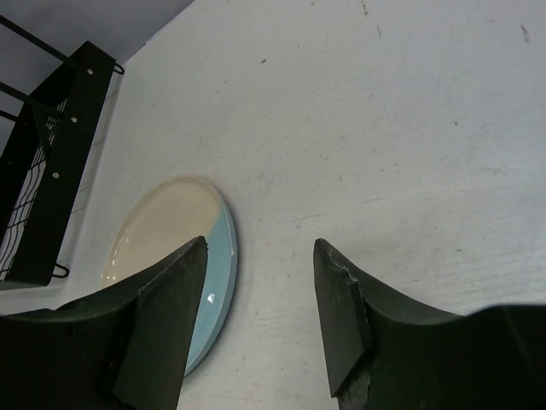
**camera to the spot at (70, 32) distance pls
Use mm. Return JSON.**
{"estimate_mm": 600}

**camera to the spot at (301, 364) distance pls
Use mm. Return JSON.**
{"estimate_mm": 220}

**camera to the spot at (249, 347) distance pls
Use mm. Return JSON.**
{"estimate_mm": 249}

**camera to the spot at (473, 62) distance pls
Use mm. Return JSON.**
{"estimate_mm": 216}

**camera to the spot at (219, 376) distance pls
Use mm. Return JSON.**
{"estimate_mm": 256}

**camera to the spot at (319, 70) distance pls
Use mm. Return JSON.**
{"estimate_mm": 299}

